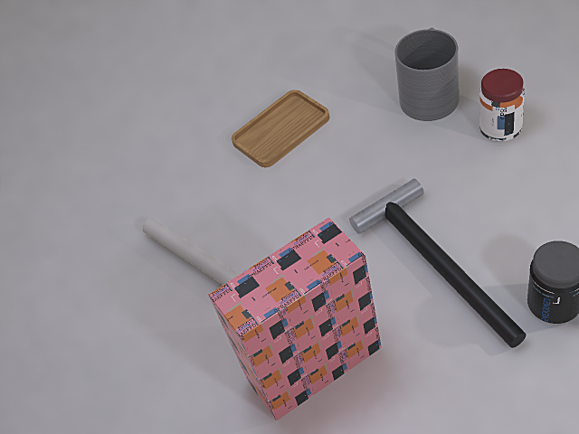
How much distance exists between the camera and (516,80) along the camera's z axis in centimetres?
117.5

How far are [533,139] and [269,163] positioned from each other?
392 millimetres

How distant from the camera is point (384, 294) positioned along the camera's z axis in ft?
3.641

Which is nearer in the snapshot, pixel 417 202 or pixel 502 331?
pixel 502 331

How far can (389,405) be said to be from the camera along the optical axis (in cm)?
101.2

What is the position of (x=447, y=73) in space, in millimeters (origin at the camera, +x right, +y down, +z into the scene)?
(229, -208, 1222)

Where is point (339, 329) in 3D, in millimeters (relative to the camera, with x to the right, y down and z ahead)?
(58, 130, 973)

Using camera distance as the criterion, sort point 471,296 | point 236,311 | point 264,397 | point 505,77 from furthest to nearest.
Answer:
point 505,77
point 471,296
point 264,397
point 236,311

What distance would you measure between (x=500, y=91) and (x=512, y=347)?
0.363m

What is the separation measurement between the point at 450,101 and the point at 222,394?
55.7cm

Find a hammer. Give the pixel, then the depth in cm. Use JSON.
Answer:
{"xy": [436, 257], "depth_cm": 110.2}

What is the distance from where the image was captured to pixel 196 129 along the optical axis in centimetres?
136.3

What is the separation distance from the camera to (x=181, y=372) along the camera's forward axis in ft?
3.577

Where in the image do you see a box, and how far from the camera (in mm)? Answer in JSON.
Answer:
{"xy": [300, 316], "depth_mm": 908}

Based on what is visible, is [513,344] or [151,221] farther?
[151,221]

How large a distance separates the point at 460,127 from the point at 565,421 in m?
0.483

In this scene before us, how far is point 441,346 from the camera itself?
1049mm

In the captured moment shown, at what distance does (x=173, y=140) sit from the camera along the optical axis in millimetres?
1357

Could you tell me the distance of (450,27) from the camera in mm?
1409
